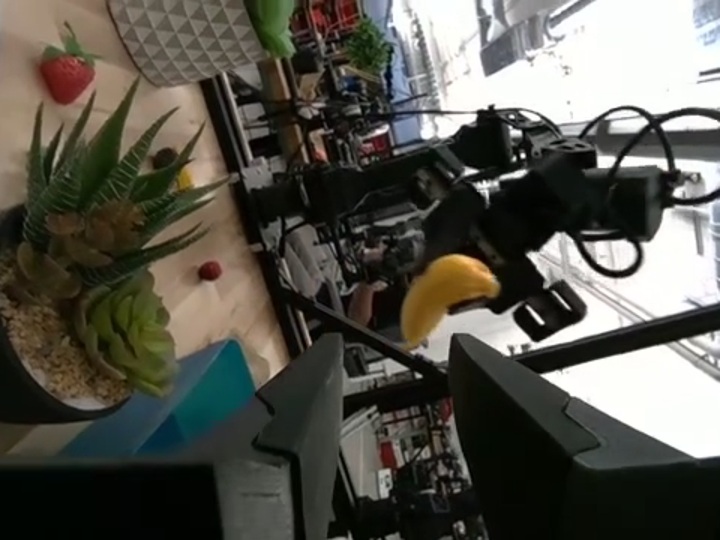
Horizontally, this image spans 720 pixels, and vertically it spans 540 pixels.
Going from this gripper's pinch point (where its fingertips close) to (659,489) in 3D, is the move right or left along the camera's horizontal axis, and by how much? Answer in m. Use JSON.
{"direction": "right", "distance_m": 0.017}

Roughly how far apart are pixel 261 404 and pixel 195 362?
280 mm

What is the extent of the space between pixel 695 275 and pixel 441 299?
133.34 inches

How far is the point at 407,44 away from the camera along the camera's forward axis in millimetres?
4311

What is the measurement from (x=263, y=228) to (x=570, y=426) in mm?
724

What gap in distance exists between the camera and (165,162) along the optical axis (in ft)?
1.587

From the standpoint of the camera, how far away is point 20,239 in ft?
0.629

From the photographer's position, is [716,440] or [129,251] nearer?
[129,251]

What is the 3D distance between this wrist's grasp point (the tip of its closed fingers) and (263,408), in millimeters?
47

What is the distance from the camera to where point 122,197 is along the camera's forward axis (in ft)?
0.702

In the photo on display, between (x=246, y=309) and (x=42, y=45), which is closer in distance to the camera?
(x=42, y=45)

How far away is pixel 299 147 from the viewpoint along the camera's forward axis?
1.840 m

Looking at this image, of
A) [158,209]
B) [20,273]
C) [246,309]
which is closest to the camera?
[20,273]

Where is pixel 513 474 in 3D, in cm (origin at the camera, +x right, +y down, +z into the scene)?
(2.3, 3.1, 7.3)

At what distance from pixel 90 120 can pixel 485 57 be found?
432.1 centimetres

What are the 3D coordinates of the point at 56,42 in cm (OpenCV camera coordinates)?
(-23.1, -17.3, 36.7)

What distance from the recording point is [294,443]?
60mm

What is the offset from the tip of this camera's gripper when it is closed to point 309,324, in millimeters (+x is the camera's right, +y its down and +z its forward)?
(-99, 76, 746)

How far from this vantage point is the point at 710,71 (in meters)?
2.329

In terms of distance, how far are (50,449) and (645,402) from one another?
3.822m

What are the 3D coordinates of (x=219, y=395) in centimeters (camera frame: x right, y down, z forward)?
(-11.1, 9.9, 38.4)

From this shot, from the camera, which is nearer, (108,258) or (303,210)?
(108,258)

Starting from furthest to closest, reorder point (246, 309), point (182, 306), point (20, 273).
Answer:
point (246, 309), point (182, 306), point (20, 273)

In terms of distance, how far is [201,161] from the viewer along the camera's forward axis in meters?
0.629

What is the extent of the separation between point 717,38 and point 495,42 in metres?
1.980

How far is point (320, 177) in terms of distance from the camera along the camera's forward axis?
740 millimetres

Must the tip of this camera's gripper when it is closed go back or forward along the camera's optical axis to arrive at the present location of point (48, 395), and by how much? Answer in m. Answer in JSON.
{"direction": "forward", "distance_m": 0.083}
